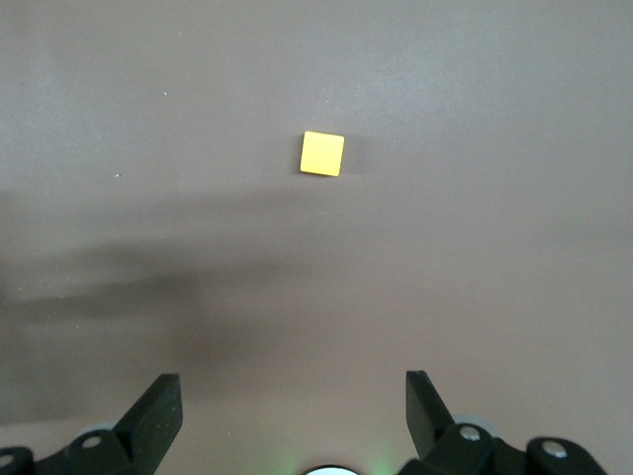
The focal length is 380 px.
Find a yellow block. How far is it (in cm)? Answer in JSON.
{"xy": [321, 155], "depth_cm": 49.3}
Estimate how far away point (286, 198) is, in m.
0.541
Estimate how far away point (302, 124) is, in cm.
51.4
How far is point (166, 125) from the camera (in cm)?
51.8
